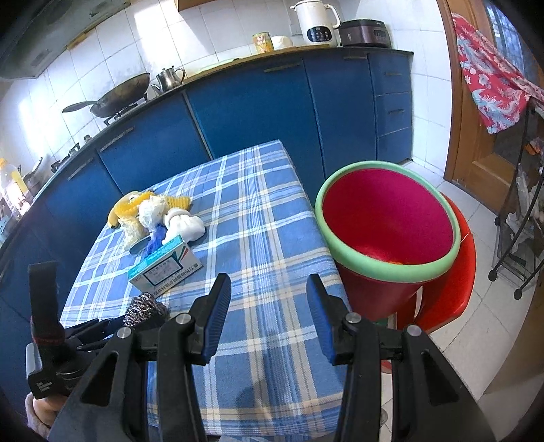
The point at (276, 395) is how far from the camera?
~13.0 cm

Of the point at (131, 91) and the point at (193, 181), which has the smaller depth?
the point at (193, 181)

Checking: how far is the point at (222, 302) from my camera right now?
~10.1 cm

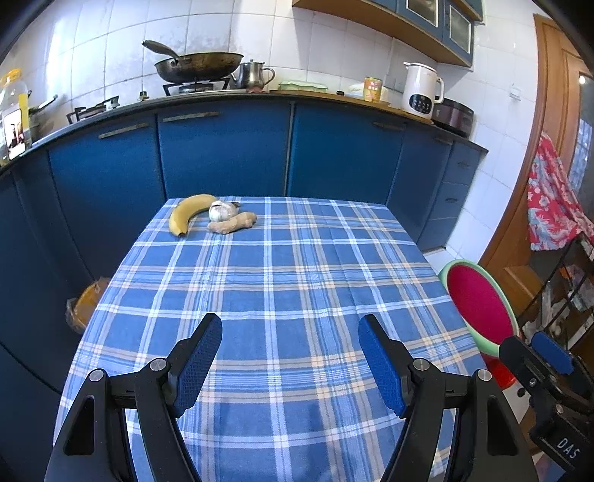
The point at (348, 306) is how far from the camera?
~30.1 cm

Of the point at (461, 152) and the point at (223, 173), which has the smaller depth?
the point at (223, 173)

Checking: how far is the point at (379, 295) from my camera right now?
~32.1 cm

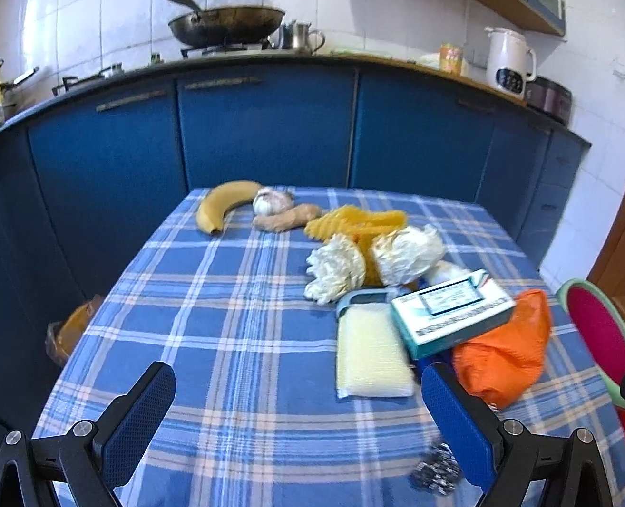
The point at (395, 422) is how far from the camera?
~17.6 cm

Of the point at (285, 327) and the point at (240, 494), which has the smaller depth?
the point at (240, 494)

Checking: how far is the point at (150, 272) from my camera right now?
~30.2 cm

